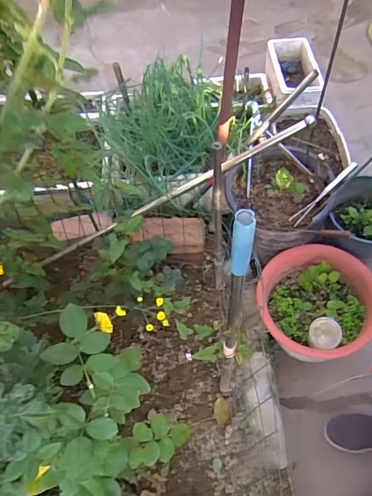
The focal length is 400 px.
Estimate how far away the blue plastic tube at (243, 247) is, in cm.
50.1
